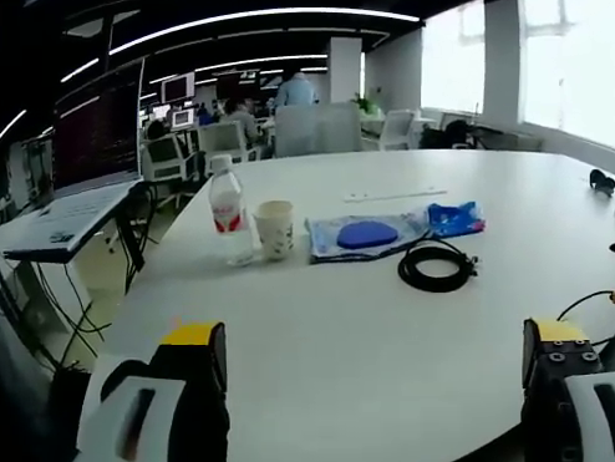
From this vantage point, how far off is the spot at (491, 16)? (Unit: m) 1.843
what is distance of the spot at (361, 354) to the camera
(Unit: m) 0.259
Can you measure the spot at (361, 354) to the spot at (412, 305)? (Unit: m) 0.100
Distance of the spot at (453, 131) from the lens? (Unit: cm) 228.3
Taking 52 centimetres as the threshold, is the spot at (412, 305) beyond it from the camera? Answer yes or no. no
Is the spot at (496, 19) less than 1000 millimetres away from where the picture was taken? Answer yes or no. no
